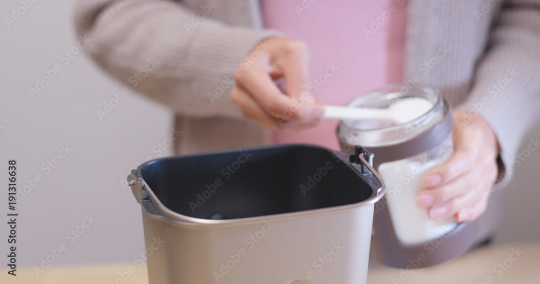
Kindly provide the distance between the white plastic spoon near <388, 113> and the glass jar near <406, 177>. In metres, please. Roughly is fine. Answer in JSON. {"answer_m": 0.08}
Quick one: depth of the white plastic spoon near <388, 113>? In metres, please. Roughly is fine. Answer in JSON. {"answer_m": 0.69}
